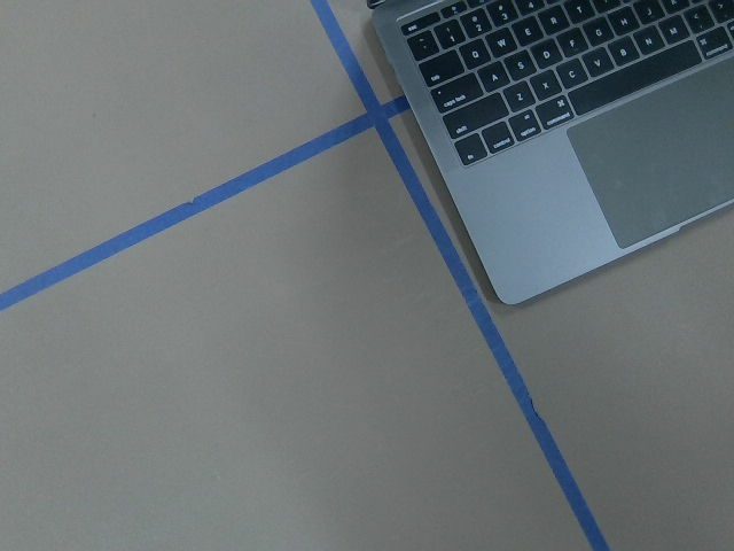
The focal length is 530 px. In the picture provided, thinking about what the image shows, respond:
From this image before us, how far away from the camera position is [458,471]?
339 millimetres

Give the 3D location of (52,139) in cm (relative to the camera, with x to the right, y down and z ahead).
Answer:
(-20.4, -9.0, 34.4)

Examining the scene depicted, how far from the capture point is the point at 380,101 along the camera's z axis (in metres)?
0.350

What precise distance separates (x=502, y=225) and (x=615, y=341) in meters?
0.105

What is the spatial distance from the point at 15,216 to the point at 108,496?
0.617ft

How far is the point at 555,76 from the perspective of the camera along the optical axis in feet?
1.142

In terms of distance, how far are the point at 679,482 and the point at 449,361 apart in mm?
169

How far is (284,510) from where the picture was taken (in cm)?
33.6

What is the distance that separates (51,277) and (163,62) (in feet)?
0.514

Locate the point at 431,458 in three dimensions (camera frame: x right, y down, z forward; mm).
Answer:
(41, 115, 339)

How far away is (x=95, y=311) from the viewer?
34.0 centimetres

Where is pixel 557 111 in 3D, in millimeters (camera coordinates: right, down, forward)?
(125, -108, 347)

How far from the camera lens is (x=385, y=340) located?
1.124ft

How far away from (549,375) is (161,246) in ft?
0.866

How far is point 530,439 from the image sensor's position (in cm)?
34.2

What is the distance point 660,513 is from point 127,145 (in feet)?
1.371

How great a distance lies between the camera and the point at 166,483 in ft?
1.100

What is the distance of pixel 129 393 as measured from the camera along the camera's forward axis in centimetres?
33.8
